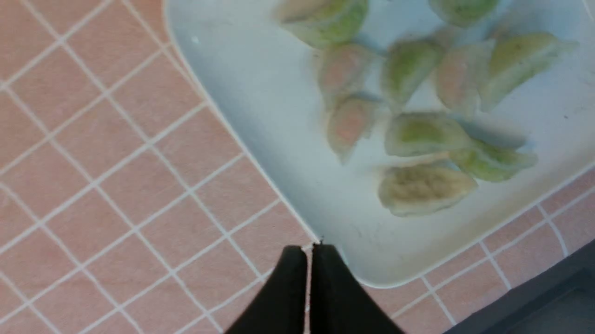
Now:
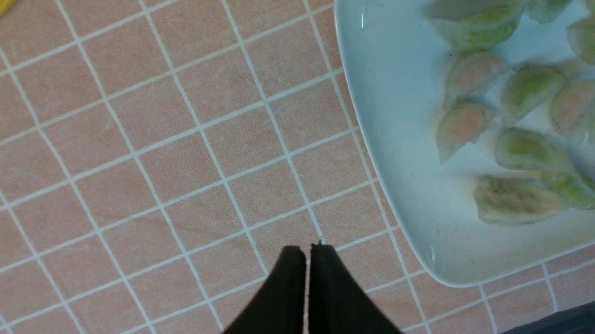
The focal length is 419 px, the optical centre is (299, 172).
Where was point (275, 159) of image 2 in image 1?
[179, 198]
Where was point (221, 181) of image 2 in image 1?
[131, 231]
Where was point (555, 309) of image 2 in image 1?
[508, 286]
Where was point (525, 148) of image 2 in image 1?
[420, 132]
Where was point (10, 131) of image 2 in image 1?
out of view
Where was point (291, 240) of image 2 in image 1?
[220, 272]
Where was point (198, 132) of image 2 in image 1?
[94, 188]
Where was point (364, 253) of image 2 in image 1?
hidden
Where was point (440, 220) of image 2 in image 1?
[356, 221]
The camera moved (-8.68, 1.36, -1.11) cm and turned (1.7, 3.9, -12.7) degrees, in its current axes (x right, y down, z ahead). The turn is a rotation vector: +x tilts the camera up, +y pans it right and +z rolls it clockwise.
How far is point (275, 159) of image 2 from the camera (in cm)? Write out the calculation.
Match in image 1: (179, 198)
Lens distortion: small
With the camera's turn undone = (179, 198) rotated by (-1.7, -3.9, 12.7) degrees = (143, 180)
Disparity in x = 143 - 275 = -132 px
Pixels from centre = 143 - 299 = -156 px
Depth = (focal length * move right - pixels from centre * move ahead) / disparity = (419 * (-8.68) - (-156) * (-1.11)) / (-132) = (-3636.92 - 173.16) / (-132) = -3810.08 / (-132) = 28.9 cm
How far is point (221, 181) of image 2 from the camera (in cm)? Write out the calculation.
Match in image 1: (131, 231)
Lens distortion: small
With the camera's turn undone = (131, 231) rotated by (-1.7, -3.9, 12.7) degrees = (86, 203)
Disparity in x = 86 - 221 = -135 px
Pixels from centre = 86 - 299 = -213 px
Depth = (focal length * move right - pixels from centre * move ahead) / disparity = (419 * (-8.68) - (-213) * (-1.11)) / (-135) = (-3636.92 - 236.43) / (-135) = -3873.35 / (-135) = 28.7 cm
